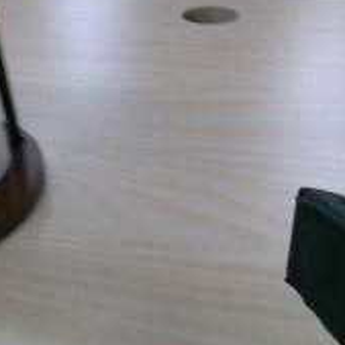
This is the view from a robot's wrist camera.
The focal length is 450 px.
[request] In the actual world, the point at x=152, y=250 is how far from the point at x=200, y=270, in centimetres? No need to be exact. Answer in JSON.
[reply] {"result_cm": 2}
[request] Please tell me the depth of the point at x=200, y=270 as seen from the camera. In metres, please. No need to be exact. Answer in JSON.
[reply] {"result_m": 0.17}
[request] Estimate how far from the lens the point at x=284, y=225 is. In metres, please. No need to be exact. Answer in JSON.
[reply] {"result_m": 0.19}
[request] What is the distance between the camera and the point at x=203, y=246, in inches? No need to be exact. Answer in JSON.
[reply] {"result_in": 7}
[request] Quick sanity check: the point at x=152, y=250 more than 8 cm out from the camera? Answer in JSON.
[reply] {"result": true}
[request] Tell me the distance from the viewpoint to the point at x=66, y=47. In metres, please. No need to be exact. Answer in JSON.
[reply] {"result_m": 0.35}
